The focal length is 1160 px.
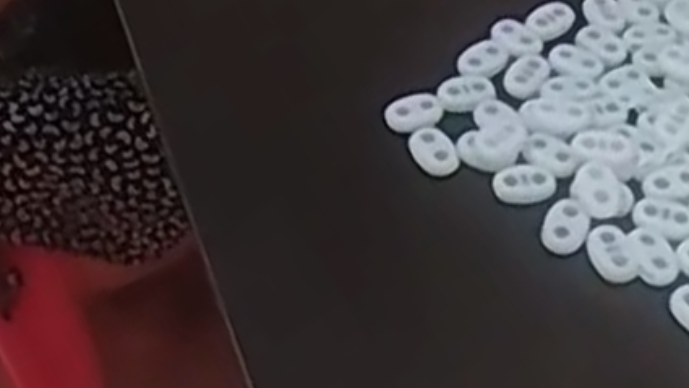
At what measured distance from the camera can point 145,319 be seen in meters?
1.183

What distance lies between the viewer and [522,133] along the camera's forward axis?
17.14 inches

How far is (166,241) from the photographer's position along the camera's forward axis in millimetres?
1039

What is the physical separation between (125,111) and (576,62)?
1.800ft

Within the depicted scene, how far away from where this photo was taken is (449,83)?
456mm

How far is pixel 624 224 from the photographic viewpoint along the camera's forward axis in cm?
41.1

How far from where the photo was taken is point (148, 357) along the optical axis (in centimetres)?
119.6

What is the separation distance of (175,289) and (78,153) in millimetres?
281

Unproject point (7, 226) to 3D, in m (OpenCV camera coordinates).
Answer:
(-0.275, 0.026, 0.948)

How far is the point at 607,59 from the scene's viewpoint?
1.527 ft

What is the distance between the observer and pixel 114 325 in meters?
1.172

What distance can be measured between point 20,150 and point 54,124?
0.034 metres

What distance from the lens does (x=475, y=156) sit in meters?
0.432

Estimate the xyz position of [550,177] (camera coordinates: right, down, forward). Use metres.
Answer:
(0.076, -0.006, 0.426)

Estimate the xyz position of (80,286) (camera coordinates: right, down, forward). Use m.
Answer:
(-0.234, 0.081, 1.036)

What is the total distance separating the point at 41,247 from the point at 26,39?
0.196 metres
